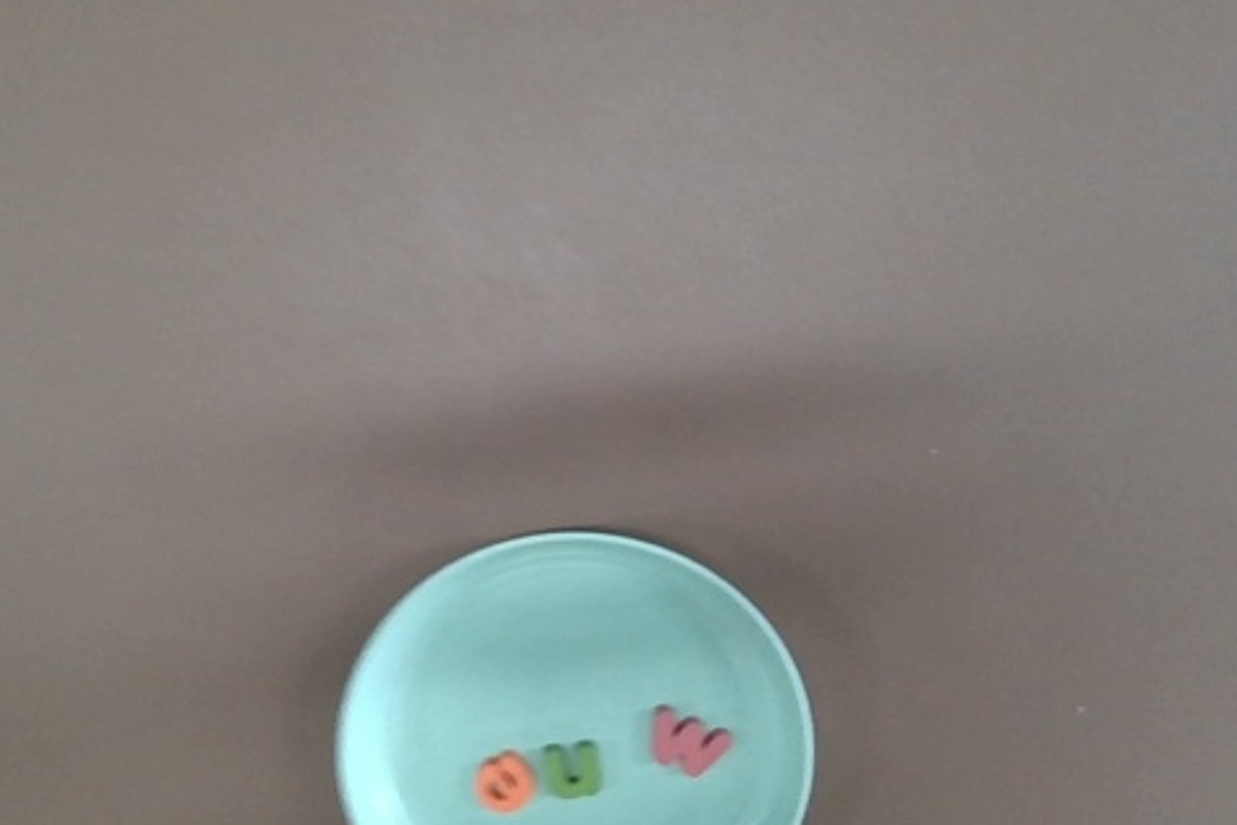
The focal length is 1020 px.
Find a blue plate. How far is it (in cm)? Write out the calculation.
Position in the image: (579, 736)
Opposite edges: (340, 751), (812, 751)
Size in the image = 812 - 340 = 472 px
Real size ≈ 19.9 cm
Depth = focal length · real size / size in the image = 1020 · 19.9 / 472 = 43.0 cm
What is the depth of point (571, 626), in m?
0.438
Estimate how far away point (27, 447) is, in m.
0.434
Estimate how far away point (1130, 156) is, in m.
0.389
